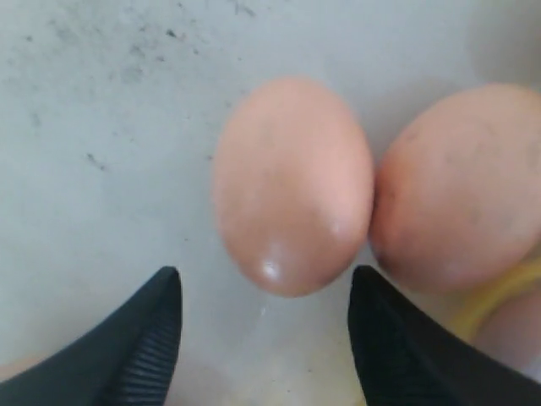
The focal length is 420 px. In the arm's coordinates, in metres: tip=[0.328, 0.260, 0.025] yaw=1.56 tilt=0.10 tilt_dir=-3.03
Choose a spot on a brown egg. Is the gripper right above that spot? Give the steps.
Brown egg: pixel (293, 171)
Spot straight below the gripper: (267, 264)
Error right in the picture ≈ 0.005 m
Error up in the picture ≈ 0.041 m
Picture right, in the arm's axes = (cos(yaw), sin(yaw)) = (cos(1.56), sin(1.56)) = (0.011, 1.000)
Picture up, in the arm's axes = (-sin(yaw), cos(yaw)) = (-1.000, 0.011)
Move = error right * picture right + error up * picture up = 0.005 * (0.011, 1.000) + 0.041 * (-1.000, 0.011) = (-0.041, 0.005) m
Goal = tip + move = (0.328, 0.260) + (-0.041, 0.005) = (0.287, 0.265) m
Length of the move = sqrt((-0.041)^2 + 0.005^2) = 0.041 m
Lined up (within 0.02 m)? 0.041 >= 0.02, so no
